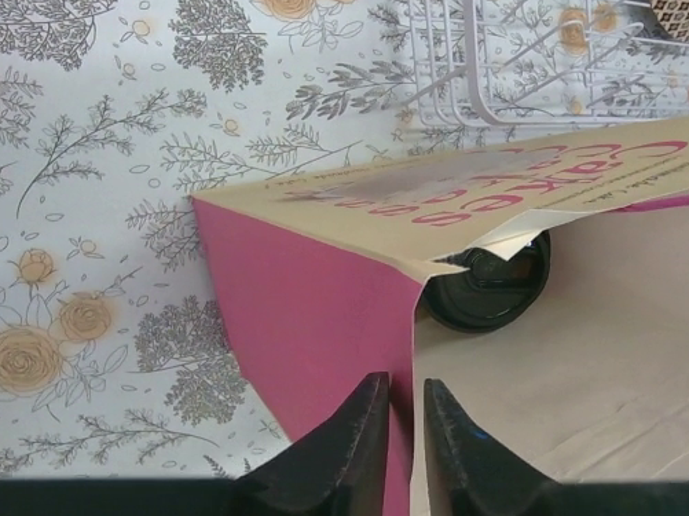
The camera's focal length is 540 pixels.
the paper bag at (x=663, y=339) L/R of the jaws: Right.
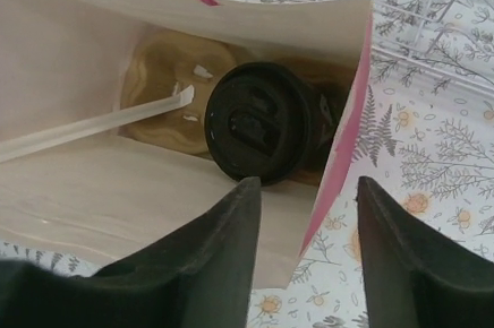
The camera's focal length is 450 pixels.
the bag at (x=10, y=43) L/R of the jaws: Left.
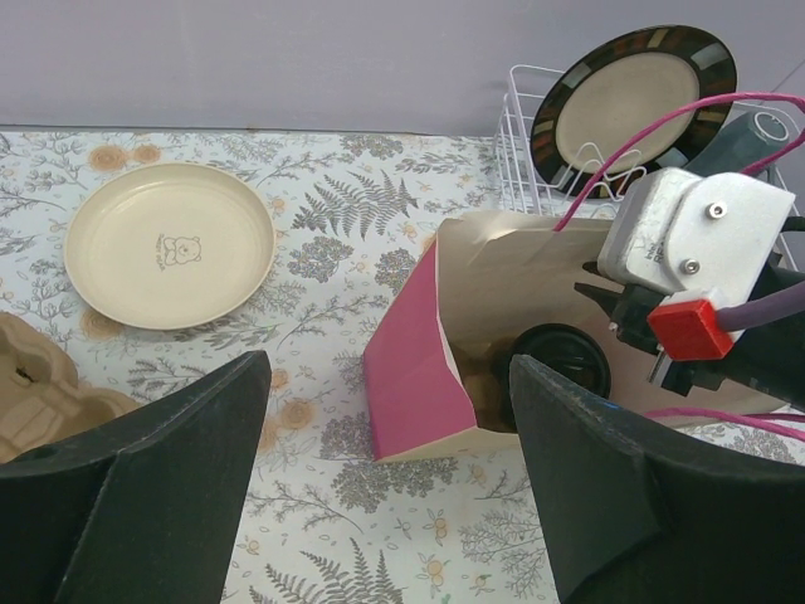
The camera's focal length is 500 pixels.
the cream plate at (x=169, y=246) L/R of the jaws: Left.
